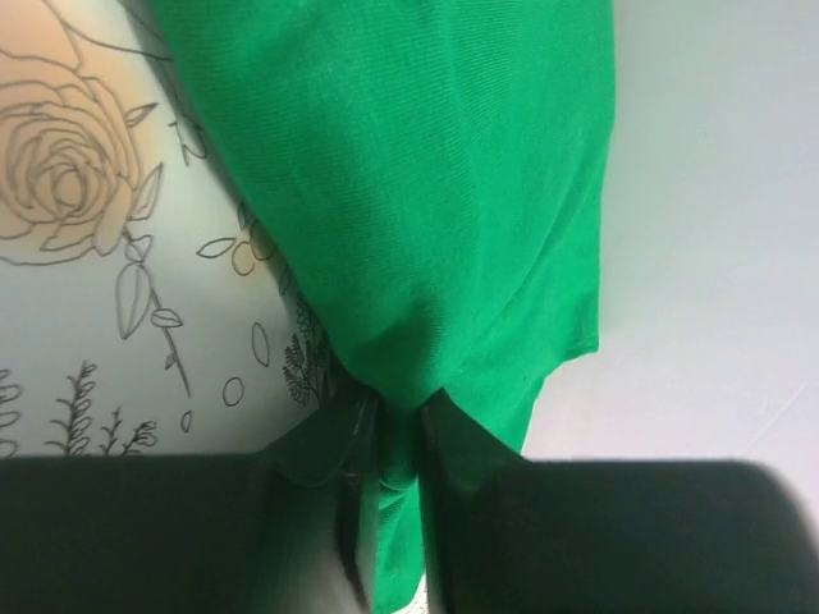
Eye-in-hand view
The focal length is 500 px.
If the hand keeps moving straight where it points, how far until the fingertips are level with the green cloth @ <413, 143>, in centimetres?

The along-axis distance from the fingertips to the green cloth @ <413, 143> works out to 1.3 centimetres.

